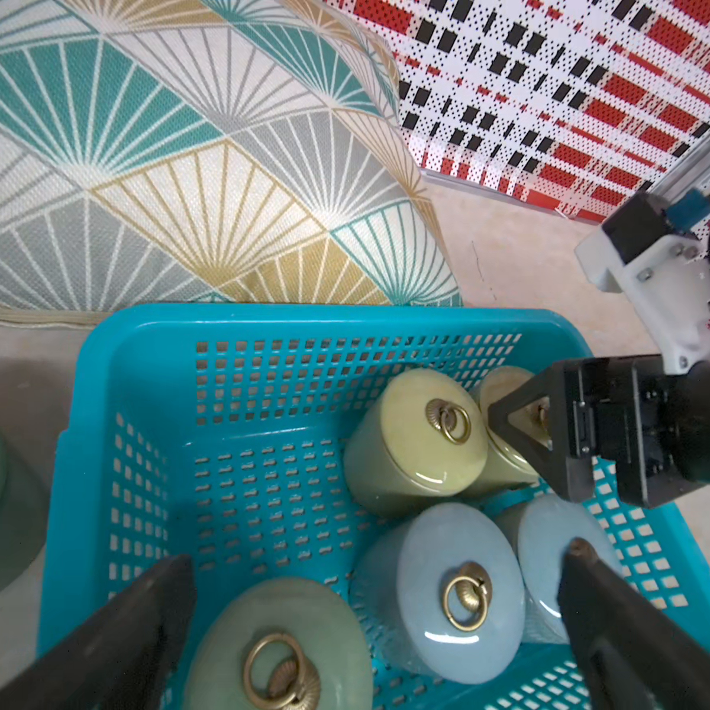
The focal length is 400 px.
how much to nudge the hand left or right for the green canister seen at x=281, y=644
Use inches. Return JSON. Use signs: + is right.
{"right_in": -1.5}
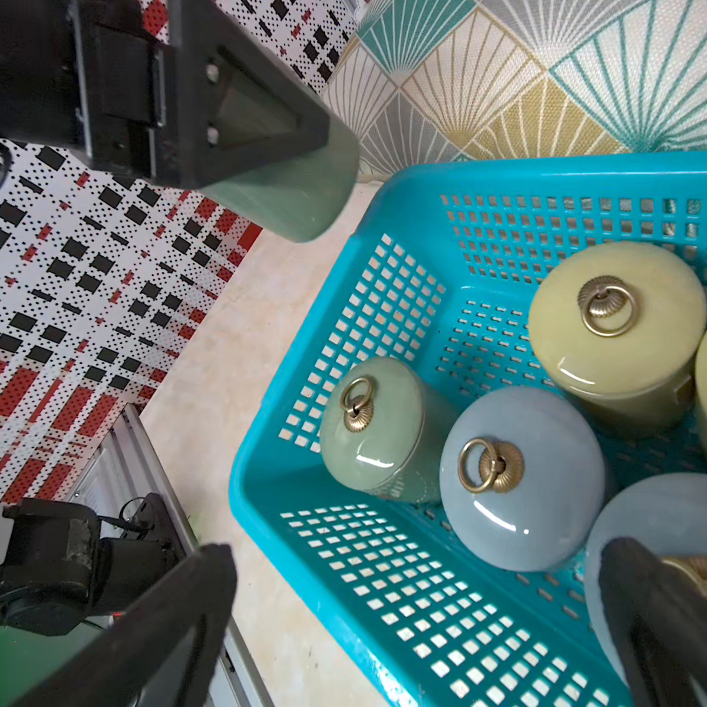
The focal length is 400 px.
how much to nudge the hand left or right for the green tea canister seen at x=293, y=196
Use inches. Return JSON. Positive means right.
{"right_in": -2.4}
